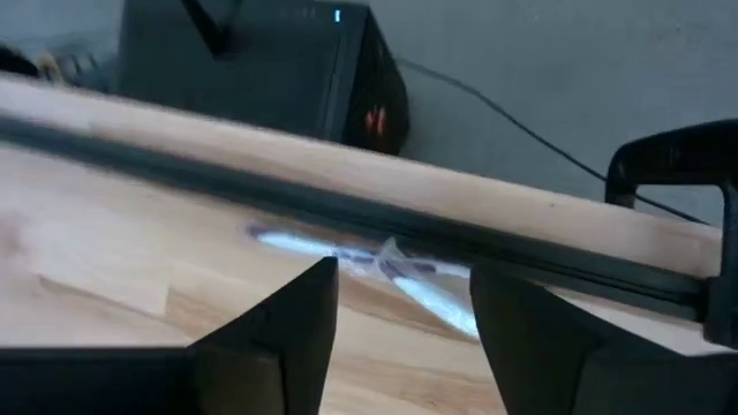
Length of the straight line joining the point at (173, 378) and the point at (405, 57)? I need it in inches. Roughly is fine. 44 in
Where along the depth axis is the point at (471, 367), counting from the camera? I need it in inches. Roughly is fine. 8 in
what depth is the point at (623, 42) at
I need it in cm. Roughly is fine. 93 cm
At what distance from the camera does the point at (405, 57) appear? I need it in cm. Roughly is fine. 105 cm
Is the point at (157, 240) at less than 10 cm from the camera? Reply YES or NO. NO
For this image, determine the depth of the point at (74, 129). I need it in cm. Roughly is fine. 25 cm
